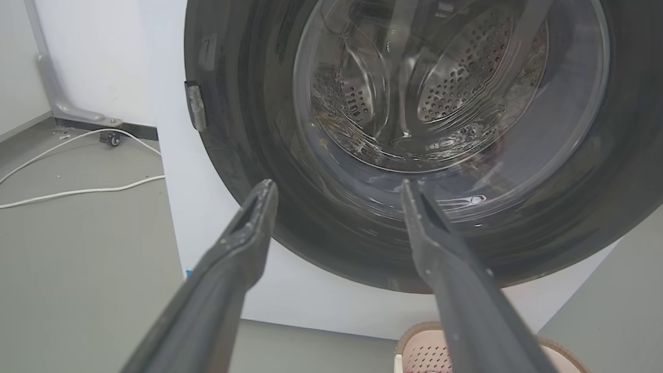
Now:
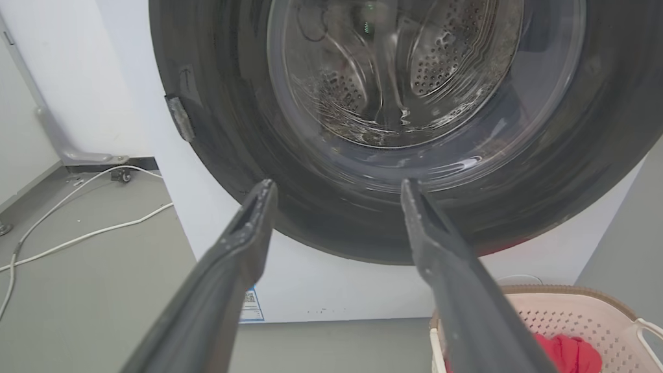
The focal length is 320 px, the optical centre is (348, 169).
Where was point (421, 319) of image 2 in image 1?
[389, 341]
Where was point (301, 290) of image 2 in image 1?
[275, 291]
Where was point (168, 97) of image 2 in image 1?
[189, 84]
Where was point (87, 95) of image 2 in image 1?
[93, 52]
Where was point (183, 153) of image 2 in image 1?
[190, 140]
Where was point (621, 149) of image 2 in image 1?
[612, 217]
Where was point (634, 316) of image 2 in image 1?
out of view
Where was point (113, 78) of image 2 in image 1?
[122, 40]
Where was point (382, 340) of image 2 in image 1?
[344, 354]
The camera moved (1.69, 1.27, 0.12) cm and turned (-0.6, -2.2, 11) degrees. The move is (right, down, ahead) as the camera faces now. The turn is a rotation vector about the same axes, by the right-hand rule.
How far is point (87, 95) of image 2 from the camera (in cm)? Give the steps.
In image 1: (93, 52)
Lens distortion: too large to triangulate
Depth by eye: about 93.8 cm
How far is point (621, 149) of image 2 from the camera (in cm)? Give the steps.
In image 1: (612, 217)
Lens distortion: too large to triangulate
Depth by eye: about 32.4 cm
